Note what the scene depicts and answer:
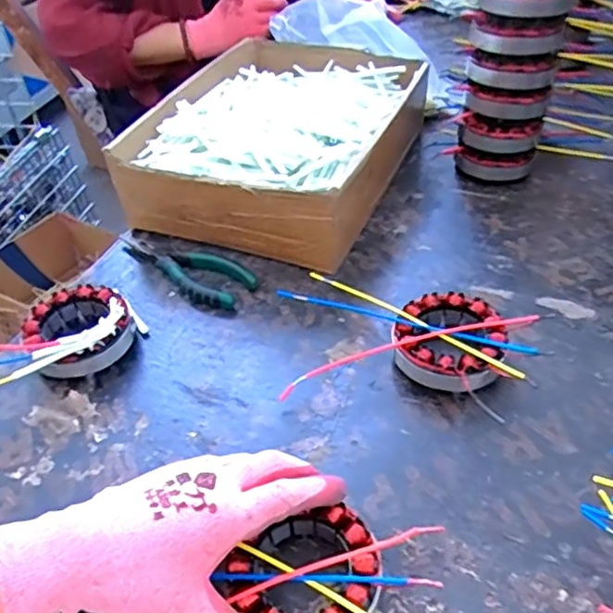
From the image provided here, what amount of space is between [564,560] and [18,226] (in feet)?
3.88

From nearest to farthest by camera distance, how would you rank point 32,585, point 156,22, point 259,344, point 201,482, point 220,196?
1. point 32,585
2. point 201,482
3. point 259,344
4. point 220,196
5. point 156,22

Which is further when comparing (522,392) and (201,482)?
(522,392)

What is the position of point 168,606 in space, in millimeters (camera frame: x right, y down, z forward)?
(-66, 144, 291)

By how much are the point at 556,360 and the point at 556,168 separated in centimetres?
30.0

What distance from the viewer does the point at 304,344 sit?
50.5 cm

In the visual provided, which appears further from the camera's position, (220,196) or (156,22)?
(156,22)

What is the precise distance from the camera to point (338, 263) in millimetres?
573

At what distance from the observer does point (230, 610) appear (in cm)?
30.7

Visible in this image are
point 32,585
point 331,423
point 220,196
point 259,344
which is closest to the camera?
point 32,585

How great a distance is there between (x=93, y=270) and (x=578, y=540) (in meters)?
0.47

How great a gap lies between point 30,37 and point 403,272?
90.2 centimetres

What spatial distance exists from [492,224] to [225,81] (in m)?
0.35

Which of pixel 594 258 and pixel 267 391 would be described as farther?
pixel 594 258

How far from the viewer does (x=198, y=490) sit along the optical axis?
314 millimetres

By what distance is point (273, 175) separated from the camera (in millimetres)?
544

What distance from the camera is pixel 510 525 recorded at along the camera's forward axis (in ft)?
1.25

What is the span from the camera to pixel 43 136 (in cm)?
124.6

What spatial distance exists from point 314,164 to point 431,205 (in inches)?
5.99

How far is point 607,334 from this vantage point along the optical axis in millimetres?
494

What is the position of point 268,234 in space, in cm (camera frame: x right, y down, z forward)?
(-3.6, -6.6, 56.4)

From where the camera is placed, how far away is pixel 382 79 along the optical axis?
0.72 metres

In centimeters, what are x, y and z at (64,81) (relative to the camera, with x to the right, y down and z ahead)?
(-43.8, -40.6, 110.0)
